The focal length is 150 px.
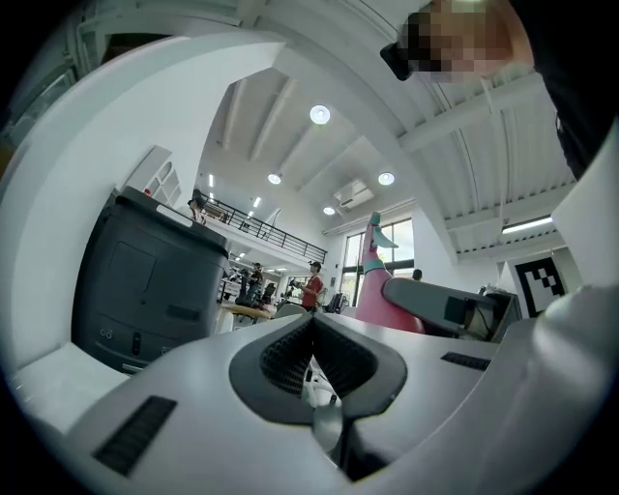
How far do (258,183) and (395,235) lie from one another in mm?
5958

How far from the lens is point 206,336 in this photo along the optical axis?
0.474 m

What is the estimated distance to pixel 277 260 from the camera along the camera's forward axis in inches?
254.11

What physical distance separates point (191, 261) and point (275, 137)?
18.346 ft

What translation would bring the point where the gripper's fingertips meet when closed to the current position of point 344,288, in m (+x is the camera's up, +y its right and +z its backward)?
(-1.899, 1.484, -6.077)

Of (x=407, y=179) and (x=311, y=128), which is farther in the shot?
(x=311, y=128)

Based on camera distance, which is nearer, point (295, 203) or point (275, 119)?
point (275, 119)

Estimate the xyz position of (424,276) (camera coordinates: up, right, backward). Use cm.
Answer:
(-96.1, 332.2, -361.1)

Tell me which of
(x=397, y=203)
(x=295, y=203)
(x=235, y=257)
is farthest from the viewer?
(x=295, y=203)

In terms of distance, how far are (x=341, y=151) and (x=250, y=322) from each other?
5665 millimetres

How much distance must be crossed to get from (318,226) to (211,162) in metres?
5.674

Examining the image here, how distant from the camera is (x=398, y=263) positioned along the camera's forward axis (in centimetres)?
470.9

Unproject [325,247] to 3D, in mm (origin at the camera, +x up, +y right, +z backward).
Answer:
(-189, 761, -7569)

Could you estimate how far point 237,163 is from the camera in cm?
522.4

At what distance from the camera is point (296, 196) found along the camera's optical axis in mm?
6703

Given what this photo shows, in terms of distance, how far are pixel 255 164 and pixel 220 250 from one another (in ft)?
21.014

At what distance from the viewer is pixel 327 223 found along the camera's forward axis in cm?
769.6

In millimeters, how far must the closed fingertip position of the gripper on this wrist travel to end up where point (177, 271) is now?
561

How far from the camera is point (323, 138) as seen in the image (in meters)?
4.119

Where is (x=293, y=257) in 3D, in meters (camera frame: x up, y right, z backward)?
(-0.598, -0.778, -6.495)

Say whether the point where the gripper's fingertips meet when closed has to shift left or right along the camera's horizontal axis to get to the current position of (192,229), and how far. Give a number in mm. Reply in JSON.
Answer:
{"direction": "left", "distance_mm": 406}

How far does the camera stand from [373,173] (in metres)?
4.757

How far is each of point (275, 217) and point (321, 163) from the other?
2.960 meters

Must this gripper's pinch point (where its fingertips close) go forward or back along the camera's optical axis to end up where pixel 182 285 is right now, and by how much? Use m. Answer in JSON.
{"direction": "forward", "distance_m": 0.300}

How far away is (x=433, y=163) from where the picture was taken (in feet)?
4.521

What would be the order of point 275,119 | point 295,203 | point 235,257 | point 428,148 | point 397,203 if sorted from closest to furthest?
1. point 428,148
2. point 275,119
3. point 397,203
4. point 235,257
5. point 295,203

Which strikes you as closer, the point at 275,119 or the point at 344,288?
the point at 275,119
